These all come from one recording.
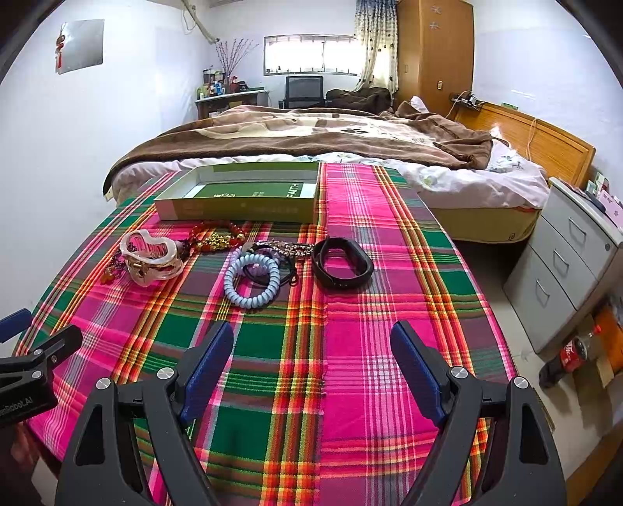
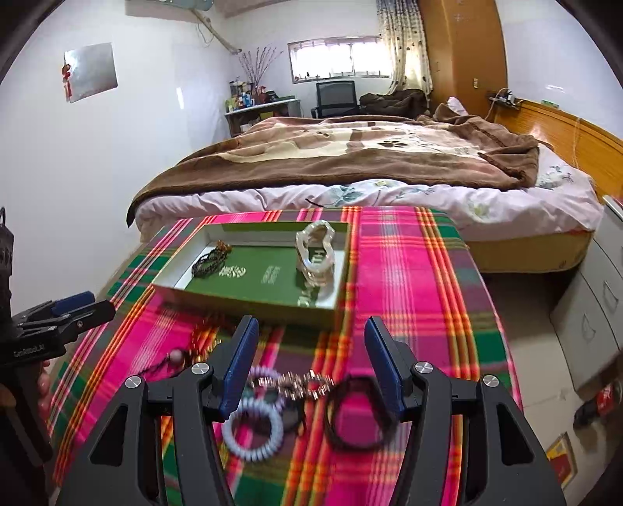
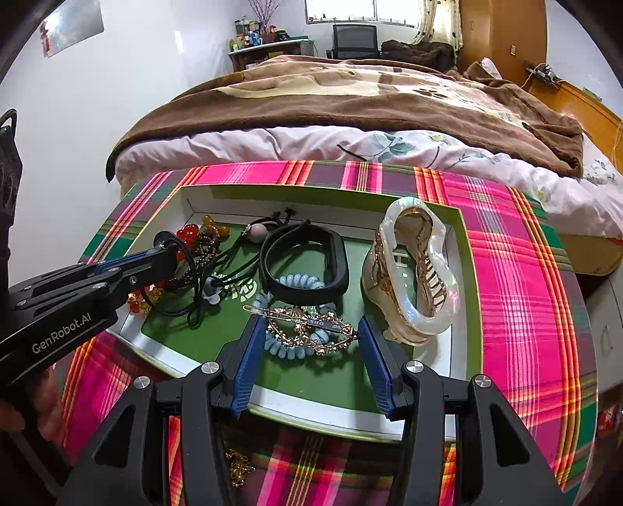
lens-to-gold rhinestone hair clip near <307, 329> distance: 134 millimetres.
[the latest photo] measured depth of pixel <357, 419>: 104 millimetres.
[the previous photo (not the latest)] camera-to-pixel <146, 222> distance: 716 millimetres.
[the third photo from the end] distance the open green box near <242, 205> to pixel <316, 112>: 1768 millimetres.
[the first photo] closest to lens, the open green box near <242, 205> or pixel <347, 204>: The open green box near <242, 205>.
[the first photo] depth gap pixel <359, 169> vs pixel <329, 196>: 104 millimetres.
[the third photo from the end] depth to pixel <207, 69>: 1935 millimetres.
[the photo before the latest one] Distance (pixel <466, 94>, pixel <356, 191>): 1767 millimetres.
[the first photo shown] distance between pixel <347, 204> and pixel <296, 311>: 204 millimetres.
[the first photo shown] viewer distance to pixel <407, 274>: 233 millimetres.
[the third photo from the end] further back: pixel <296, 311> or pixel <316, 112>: Pixel <316, 112>.
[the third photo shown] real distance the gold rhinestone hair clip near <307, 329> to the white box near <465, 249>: 109 millimetres.
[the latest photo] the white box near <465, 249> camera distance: 127 millimetres.
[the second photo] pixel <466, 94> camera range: 1257 millimetres.
